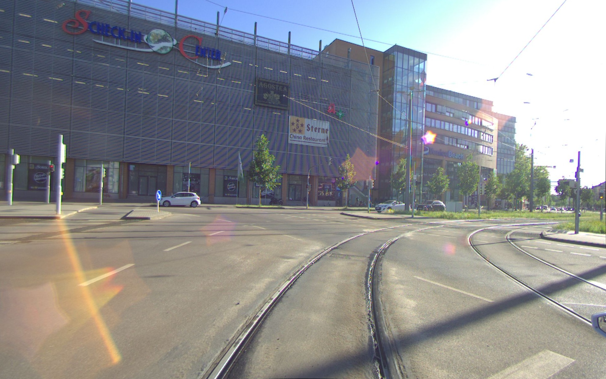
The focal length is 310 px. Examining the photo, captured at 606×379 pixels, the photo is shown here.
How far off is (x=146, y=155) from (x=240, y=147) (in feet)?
39.4

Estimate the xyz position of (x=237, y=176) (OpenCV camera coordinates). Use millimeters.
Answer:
(-9177, -2063, 42117)

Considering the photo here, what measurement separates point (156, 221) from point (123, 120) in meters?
31.9

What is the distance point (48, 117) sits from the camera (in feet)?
114

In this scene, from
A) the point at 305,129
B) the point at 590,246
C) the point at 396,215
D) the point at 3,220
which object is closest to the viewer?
the point at 3,220

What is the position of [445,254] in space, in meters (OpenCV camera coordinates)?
(3.68, 1.59, 8.17)

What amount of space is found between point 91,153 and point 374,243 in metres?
38.8

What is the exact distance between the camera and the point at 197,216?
1557 cm

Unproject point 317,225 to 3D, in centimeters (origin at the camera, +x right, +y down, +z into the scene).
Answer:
(58, 151, 1448)

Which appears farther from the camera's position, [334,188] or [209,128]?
[334,188]

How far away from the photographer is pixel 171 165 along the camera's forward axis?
4078 centimetres

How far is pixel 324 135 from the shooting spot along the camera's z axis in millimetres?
49580

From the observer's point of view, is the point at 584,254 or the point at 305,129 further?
the point at 305,129

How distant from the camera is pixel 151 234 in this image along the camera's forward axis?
8.91 meters

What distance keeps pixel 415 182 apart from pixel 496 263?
1867cm

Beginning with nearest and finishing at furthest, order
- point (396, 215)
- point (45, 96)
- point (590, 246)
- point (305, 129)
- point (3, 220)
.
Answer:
point (3, 220) → point (590, 246) → point (396, 215) → point (45, 96) → point (305, 129)

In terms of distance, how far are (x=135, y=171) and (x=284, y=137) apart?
20.8 metres

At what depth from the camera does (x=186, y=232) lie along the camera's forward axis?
9573mm

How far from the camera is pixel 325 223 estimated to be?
15693mm

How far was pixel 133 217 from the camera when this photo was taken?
1330cm

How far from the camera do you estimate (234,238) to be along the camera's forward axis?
28.8 feet

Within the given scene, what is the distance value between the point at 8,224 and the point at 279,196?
3848 cm
